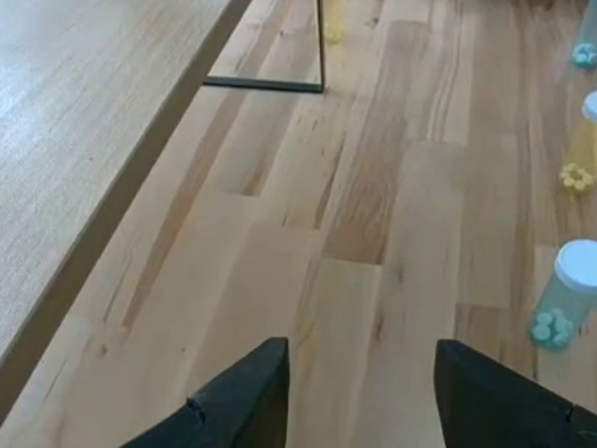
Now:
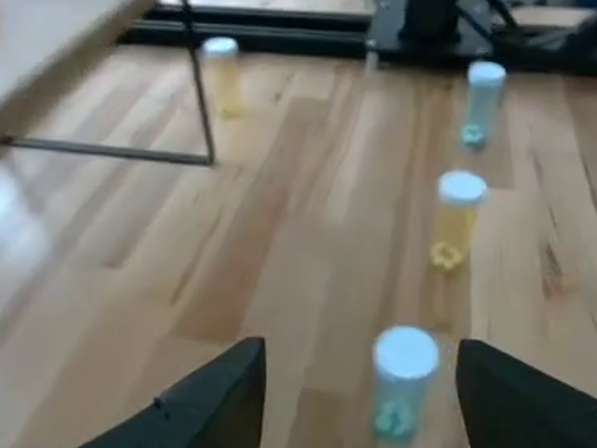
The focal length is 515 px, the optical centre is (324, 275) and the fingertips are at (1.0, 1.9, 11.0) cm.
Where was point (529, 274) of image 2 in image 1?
out of view
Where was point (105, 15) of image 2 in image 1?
out of view
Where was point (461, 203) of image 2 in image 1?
out of view
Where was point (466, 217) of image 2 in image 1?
out of view
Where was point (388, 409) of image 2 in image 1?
[544, 319]
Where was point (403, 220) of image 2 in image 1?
[524, 143]
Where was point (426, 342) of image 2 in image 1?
out of view
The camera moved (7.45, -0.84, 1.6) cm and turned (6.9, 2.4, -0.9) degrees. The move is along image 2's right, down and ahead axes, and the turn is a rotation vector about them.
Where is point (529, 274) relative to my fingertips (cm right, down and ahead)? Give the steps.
Match in image 1: out of view, so can't triangulate
Depth by eye ≈ 32.9 cm
Right of the camera = (x − centre x) × depth ÷ focal length = (529 − 324) × 32.9 ÷ 515 = 13.1 cm
Down from the camera = (y − centre y) × depth ÷ focal length = (274 − 275) × 32.9 ÷ 515 = -0.1 cm
From the fingertips = (right, down, depth) − fingertips = (13.1, -0.1, 32.9) − (1.0, 1.9, 11.0) = (12.1, -2.0, 21.9) cm
Between the fingers? no
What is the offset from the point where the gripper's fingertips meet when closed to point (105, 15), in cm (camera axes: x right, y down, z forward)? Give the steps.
Match in image 1: out of view, so can't triangulate
Depth by eye ≈ 25.5 cm
Right of the camera ≈ -11.0 cm
Down from the camera ≈ -13.0 cm
From the fingertips = (right, down, depth) − fingertips = (-11.0, -13.0, 25.5) − (1.0, 1.9, 11.0) = (-12.0, -14.9, 14.5) cm
Between the fingers? no
